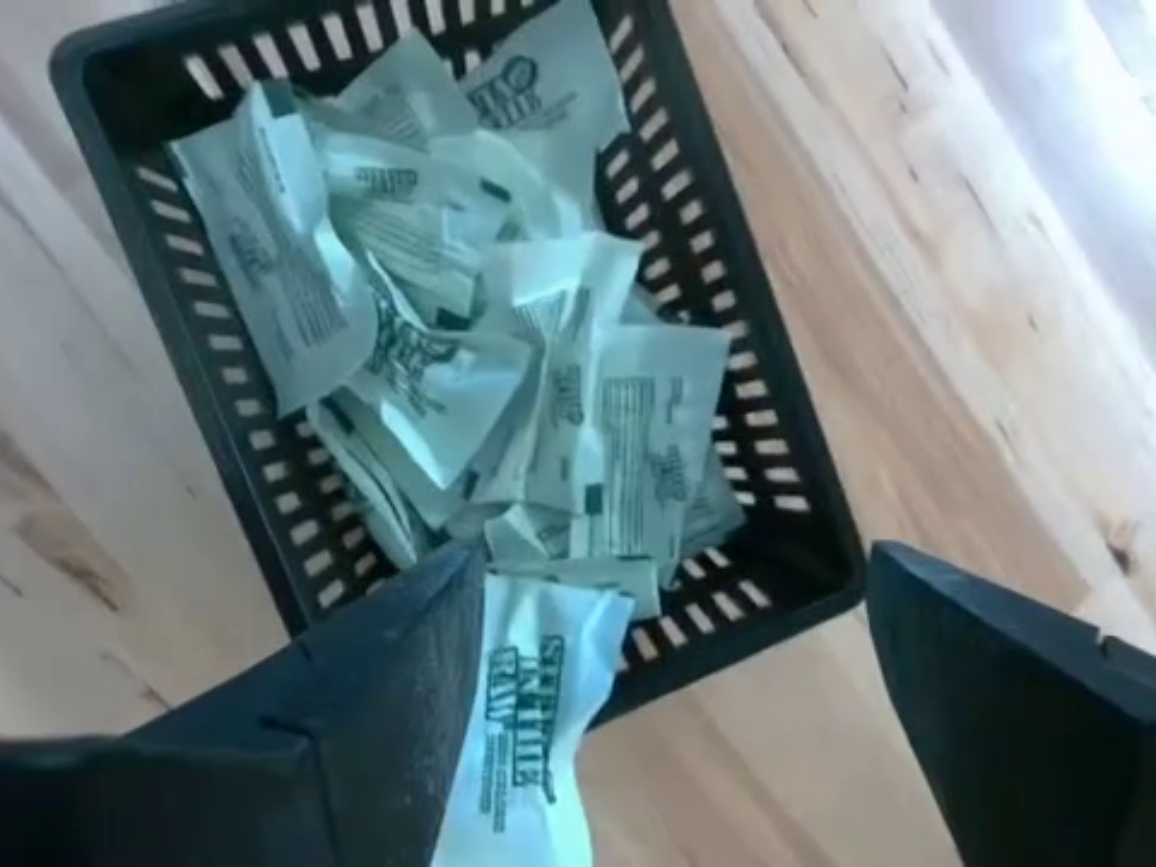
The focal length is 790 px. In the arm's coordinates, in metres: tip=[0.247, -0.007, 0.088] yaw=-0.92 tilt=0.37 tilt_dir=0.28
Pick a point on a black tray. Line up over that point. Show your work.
Black tray: pixel (733, 434)
Spot straight below the gripper: (619, 511)
Offset right in the image ≈ 0.028 m
Offset up in the image ≈ 0.018 m
Image right, in the arm's axes = (cos(yaw), sin(yaw)) = (cos(-0.92), sin(-0.92)) = (0.606, -0.796)
Image up, in the arm's axes = (-sin(yaw), cos(yaw)) = (0.796, 0.606)
Move = offset right · image right + offset up · image up = 0.028 · (0.606, -0.796) + 0.018 · (0.796, 0.606) = (0.031, -0.011) m
New position = tip + move = (0.247, -0.007) + (0.031, -0.011) = (0.278, -0.018) m
Length of the move = √(0.031² + (-0.011)²) = 0.033 m
Lined up before moving (within 0.02 m)? 0.033 ≥ 0.02, so no
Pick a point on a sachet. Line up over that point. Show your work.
Sachet: pixel (516, 726)
Spot straight below the gripper: (619, 511)
Offset right in the image ≈ -0.023 m
Offset up in the image ≈ -0.039 m
Image right, in the arm's axes = (cos(yaw), sin(yaw)) = (cos(-0.92), sin(-0.92)) = (0.606, -0.796)
Image up, in the arm's axes = (-sin(yaw), cos(yaw)) = (0.796, 0.606)
Move = offset right · image right + offset up · image up = -0.023 · (0.606, -0.796) + (-0.039) · (0.796, 0.606) = (-0.045, -0.005) m
New position = tip + move = (0.247, -0.007) + (-0.045, -0.005) = (0.202, -0.012) m
Length of the move = √((-0.045)² + (-0.005)²) = 0.045 m
Lined up before moving (within 0.02 m)? 0.045 ≥ 0.02, so no
